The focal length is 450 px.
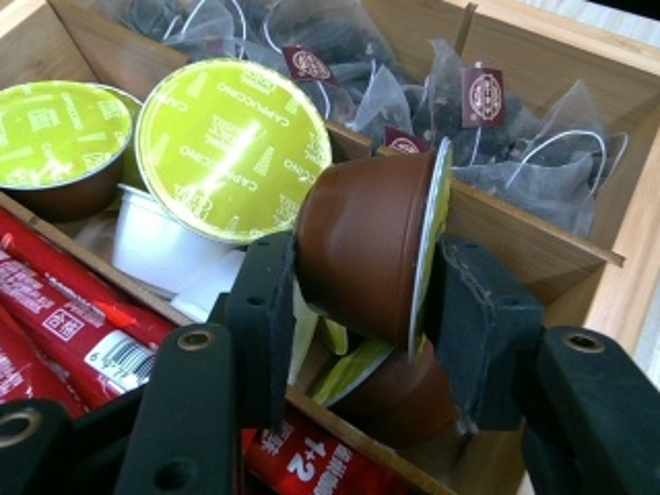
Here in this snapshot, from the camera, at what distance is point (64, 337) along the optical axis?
11.2cm

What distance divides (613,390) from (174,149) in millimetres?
107

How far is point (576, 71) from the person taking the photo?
0.496ft

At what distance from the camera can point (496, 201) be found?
123mm

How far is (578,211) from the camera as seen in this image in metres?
0.15

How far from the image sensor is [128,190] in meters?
0.15

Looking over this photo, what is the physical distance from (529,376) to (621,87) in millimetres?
124

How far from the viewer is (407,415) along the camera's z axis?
0.12 metres

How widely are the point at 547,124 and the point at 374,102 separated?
6.2cm

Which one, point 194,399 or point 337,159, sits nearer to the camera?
point 194,399

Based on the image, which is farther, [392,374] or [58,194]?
[58,194]

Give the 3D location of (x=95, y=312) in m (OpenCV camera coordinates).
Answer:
(-0.063, 0.017, 0.119)

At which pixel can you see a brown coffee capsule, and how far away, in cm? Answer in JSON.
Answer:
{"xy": [372, 256], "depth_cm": 8.3}

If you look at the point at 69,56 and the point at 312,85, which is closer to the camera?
the point at 312,85

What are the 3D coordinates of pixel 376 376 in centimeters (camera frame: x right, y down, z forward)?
(1.2, 3.4, 11.9)

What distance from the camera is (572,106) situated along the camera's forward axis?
153 mm

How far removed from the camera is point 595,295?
4.31 inches

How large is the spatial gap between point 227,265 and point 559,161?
0.12 m
